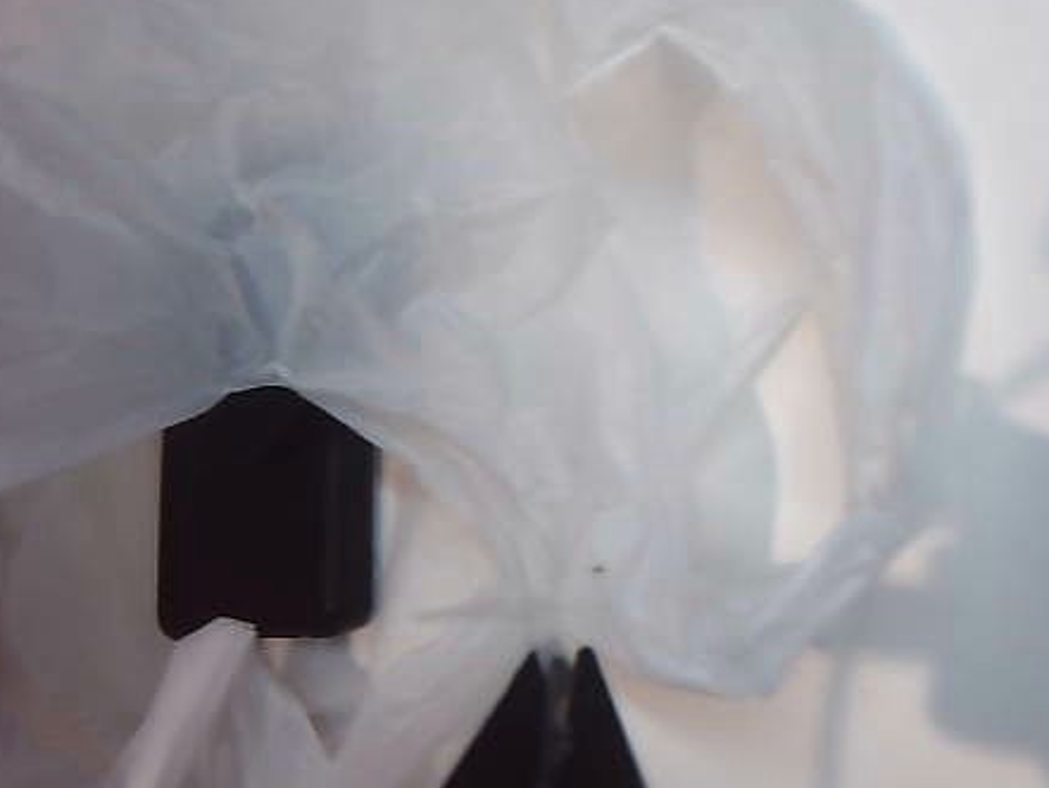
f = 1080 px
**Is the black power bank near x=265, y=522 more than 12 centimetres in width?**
No.

